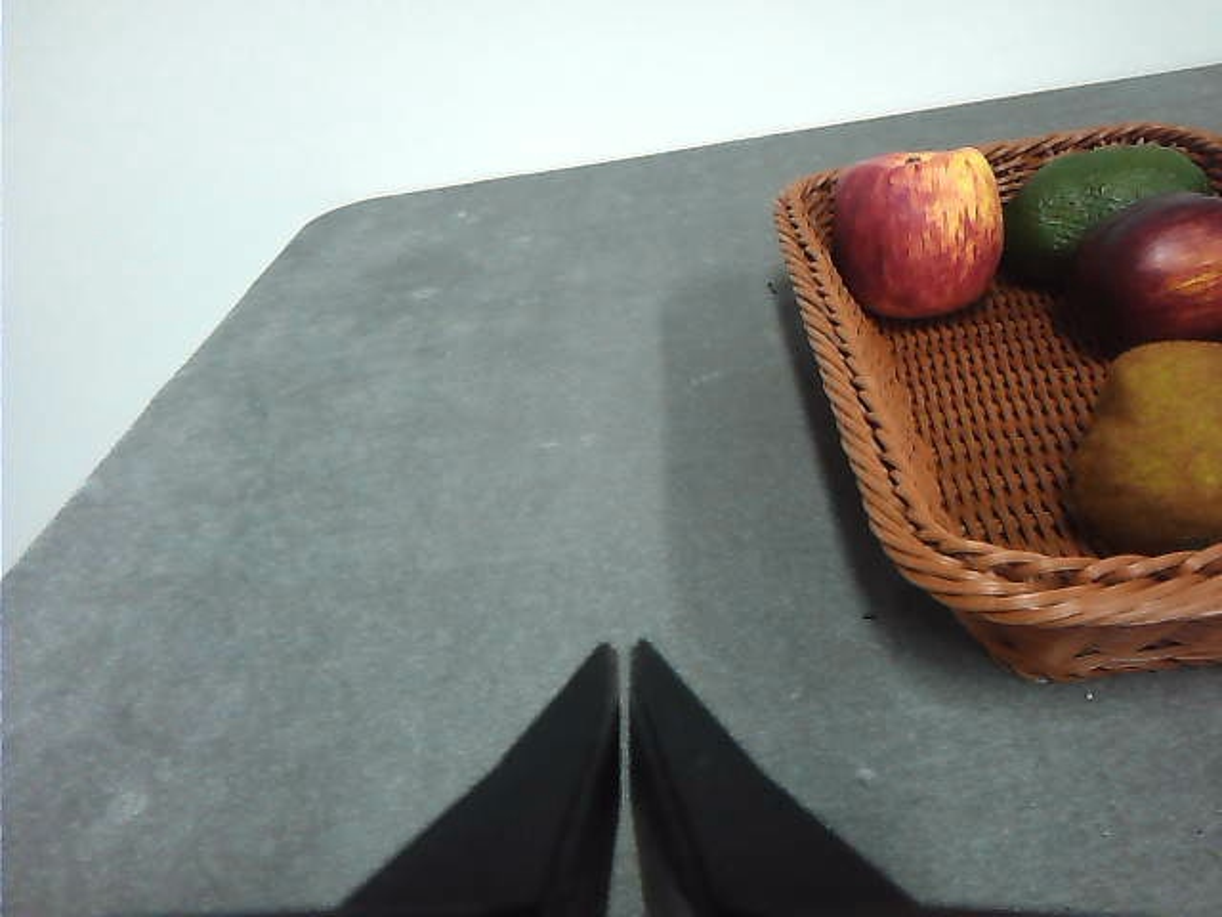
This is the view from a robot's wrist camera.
Prompt: Please check if the apple at pixel x=919, y=214's width goes beyond 3 cm.
Response: Yes

Prompt: Roughly how far is the green fruit at pixel x=1079, y=190 from the apple at pixel x=919, y=214 in the actual scene? Report lengths in centimeters.
Response: In the real scene, the green fruit at pixel x=1079, y=190 and the apple at pixel x=919, y=214 are separated by 7.4 cm, point to point.

Prompt: The apple at pixel x=919, y=214 is how far from the camera? Report lengths in centimeters.
Response: Along the camera's viewing axis, the apple at pixel x=919, y=214 is 35.2 cm out.

Prompt: How far does the camera sit from the wicker basket at pixel x=961, y=409? Report lengths in centimeters.
Response: Relative to the camera, the wicker basket at pixel x=961, y=409 sits at a depth of 33.2 cm.

